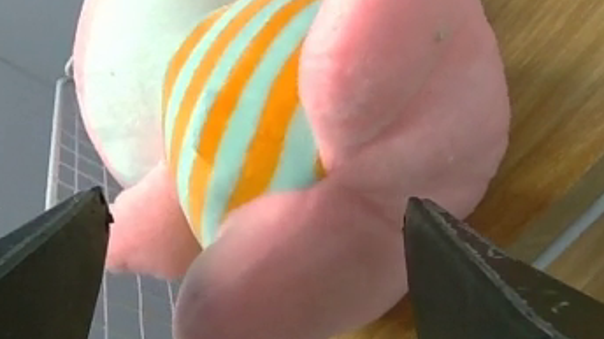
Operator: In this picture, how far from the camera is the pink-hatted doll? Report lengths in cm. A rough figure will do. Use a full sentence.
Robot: The pink-hatted doll sits 16 centimetres from the camera.
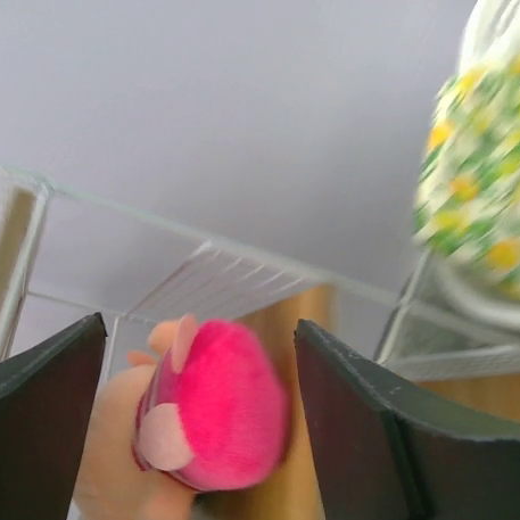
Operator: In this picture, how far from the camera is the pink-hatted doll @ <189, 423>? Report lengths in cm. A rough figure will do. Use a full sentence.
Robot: The pink-hatted doll @ <189, 423> sits 22 centimetres from the camera.
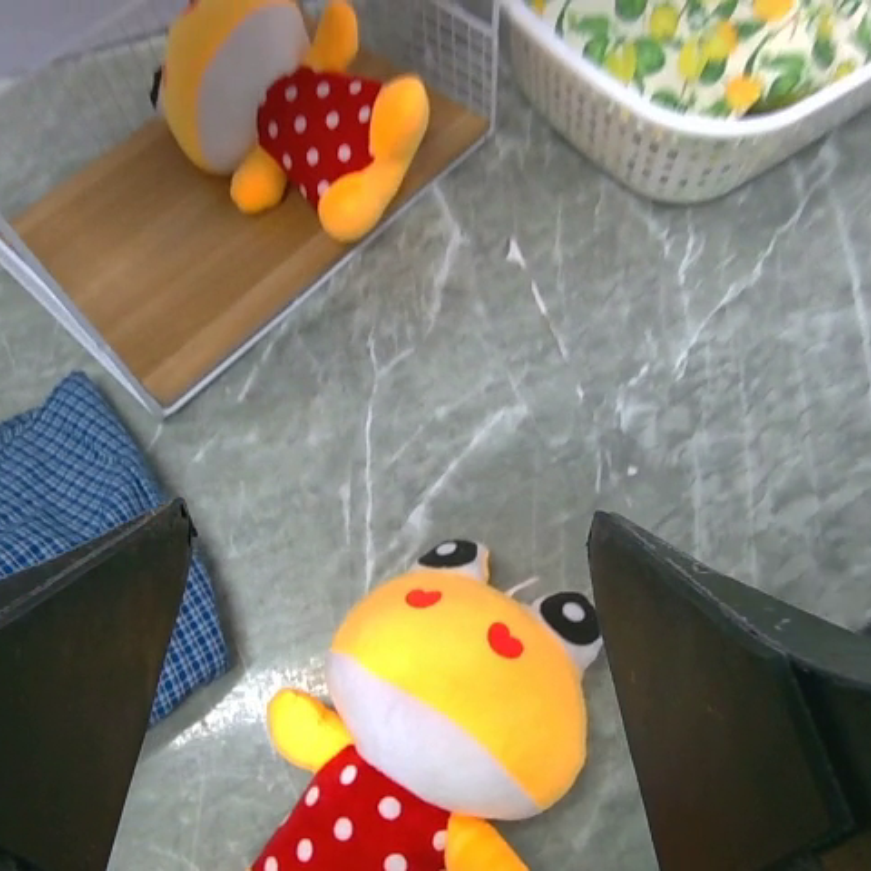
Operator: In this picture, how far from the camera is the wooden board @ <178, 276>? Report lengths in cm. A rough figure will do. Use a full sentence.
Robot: The wooden board @ <178, 276> sits 45 centimetres from the camera.
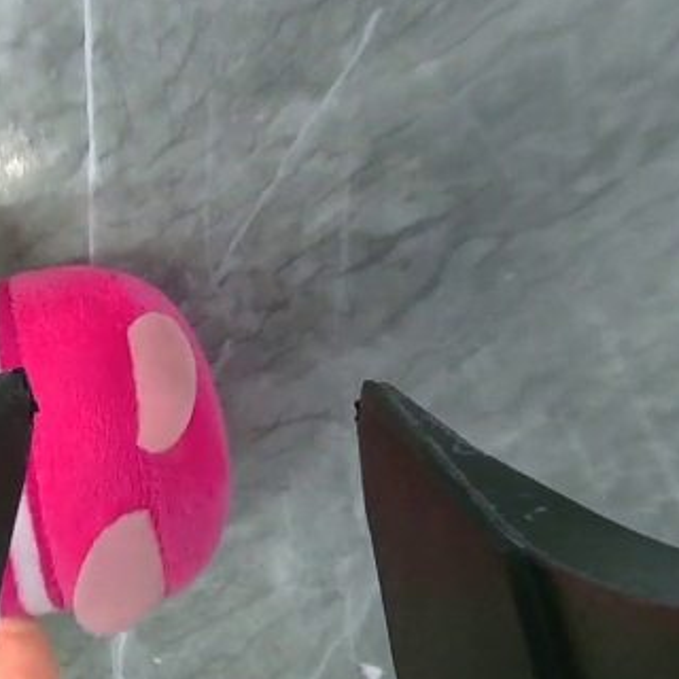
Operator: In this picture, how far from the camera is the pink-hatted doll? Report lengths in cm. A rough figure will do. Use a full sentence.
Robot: The pink-hatted doll sits 19 centimetres from the camera.
